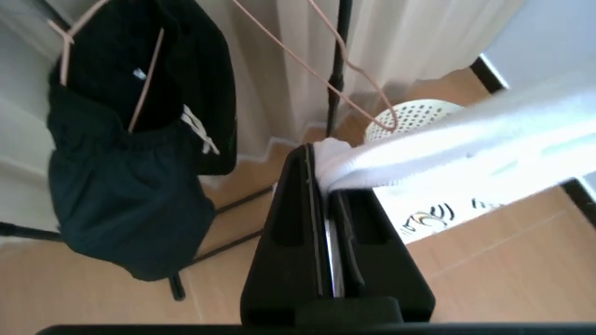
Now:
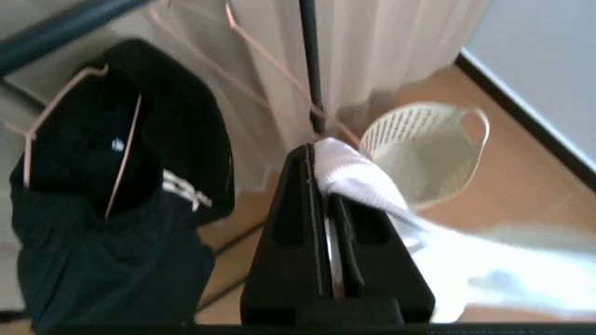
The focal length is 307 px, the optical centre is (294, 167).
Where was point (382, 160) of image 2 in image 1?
hidden
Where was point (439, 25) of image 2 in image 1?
[465, 24]
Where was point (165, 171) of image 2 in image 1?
[184, 105]
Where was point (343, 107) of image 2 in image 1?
[356, 94]
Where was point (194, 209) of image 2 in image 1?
[204, 152]
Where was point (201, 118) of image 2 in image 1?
[222, 67]
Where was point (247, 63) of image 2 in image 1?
[273, 24]
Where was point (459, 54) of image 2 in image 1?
[477, 59]
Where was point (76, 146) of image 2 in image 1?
[104, 63]
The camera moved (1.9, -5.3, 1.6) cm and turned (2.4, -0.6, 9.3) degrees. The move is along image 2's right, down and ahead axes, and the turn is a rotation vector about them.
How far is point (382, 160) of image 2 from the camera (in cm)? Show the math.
Same point in image 1: hidden, so can't triangulate
Depth: about 142.8 cm
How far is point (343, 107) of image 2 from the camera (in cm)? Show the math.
Same point in image 1: (356, 94)
Lens distortion: small
With the camera's turn undone = (356, 94) rotated by (-2.4, 0.6, -9.3) degrees = (347, 98)
Disparity in y = 98 - 107 = -9 px, too small to triangulate
Depth: about 135.5 cm
